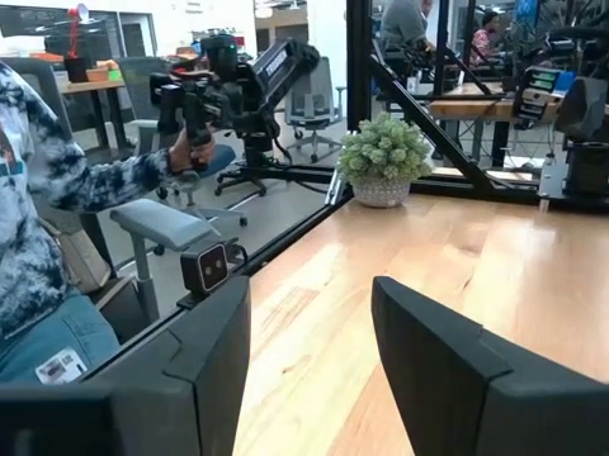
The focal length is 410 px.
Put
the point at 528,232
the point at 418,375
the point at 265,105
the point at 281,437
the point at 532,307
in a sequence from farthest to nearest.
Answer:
the point at 265,105
the point at 528,232
the point at 532,307
the point at 281,437
the point at 418,375

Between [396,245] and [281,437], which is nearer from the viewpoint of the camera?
[281,437]

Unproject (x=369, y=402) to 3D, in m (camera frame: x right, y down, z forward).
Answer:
(0.044, 0.119, 0.283)

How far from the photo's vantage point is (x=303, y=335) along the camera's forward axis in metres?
0.351

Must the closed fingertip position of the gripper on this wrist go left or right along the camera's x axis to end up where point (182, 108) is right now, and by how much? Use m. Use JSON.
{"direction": "left", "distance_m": 0.195}

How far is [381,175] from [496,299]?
9.56 inches

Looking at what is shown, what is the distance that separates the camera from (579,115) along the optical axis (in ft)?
1.556

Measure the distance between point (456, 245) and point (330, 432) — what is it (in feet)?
1.038

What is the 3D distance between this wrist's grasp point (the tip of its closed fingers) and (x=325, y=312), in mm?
279

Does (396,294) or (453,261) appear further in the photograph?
(453,261)

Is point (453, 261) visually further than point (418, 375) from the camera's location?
Yes

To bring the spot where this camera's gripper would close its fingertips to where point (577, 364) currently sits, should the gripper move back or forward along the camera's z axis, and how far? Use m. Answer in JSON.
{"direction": "forward", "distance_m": 0.208}

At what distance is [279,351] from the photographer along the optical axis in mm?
330

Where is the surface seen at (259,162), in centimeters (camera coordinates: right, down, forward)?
(-9.3, -13.3, 83.3)

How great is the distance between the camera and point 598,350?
33.1 cm

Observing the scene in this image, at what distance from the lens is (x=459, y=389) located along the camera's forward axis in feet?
0.227

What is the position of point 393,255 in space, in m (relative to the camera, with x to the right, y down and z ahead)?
(0.103, 0.032, 0.487)

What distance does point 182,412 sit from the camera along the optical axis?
49 mm

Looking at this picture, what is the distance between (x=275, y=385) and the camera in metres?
0.297

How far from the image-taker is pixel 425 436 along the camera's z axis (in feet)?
0.264

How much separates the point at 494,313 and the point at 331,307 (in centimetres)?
14.4

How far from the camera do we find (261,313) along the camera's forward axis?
1.250 feet

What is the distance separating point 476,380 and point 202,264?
0.340 m

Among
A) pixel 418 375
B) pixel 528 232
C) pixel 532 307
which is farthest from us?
pixel 528 232

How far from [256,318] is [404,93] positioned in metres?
0.446

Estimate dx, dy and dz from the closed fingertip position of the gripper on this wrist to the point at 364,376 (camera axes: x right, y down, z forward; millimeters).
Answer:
(41, 92, 196)

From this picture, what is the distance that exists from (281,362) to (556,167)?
0.583 metres
